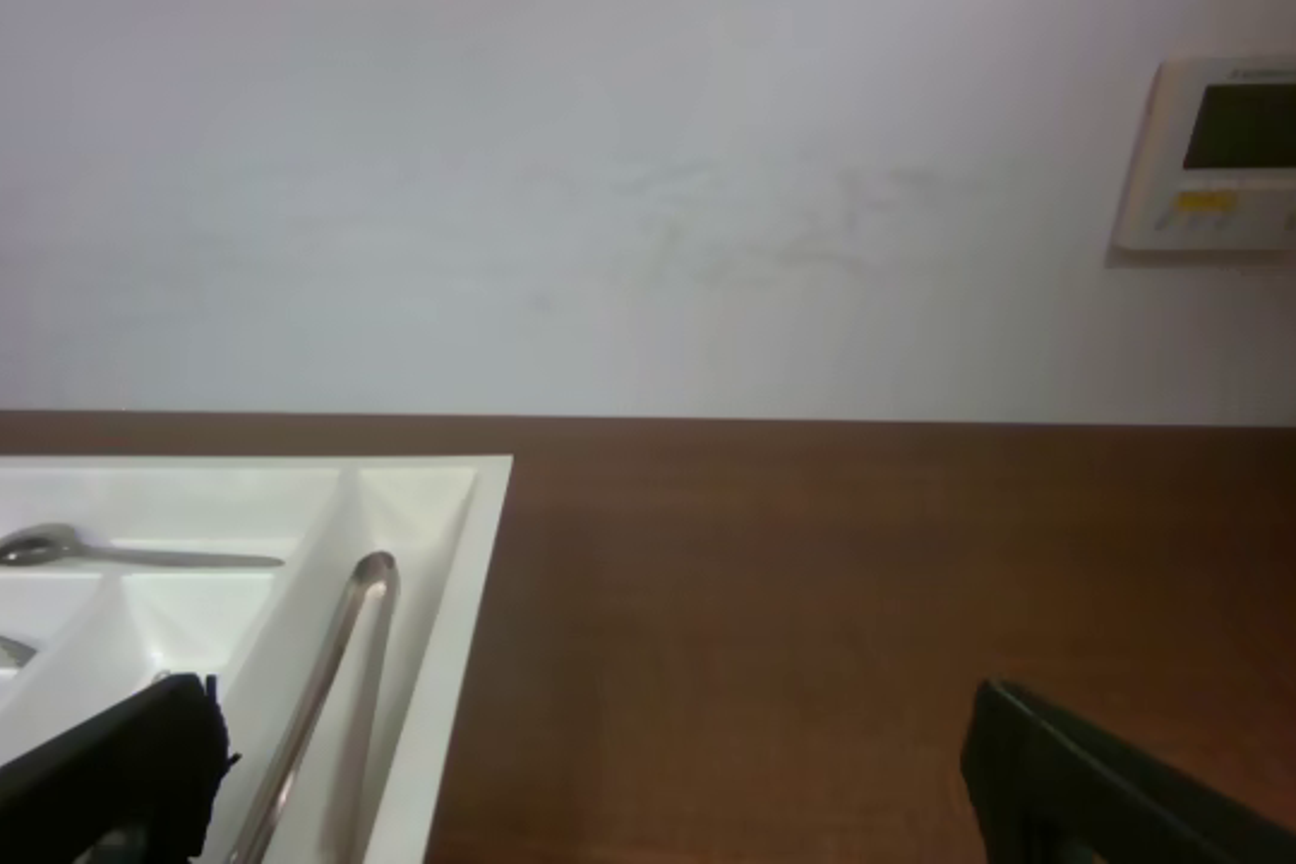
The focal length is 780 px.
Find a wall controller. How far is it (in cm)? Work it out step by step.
Position in the image: (1242, 147)
Edge pixels: (1237, 58), (1237, 248)
Size in the image = 248 - 58 = 190 px
Real size ≈ 12.5 cm
Depth = focal length × real size / size in the image = 780 × 12.5 / 190 = 51.3 cm
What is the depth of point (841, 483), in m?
0.533
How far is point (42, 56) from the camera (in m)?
0.562
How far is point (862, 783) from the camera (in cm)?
31.0
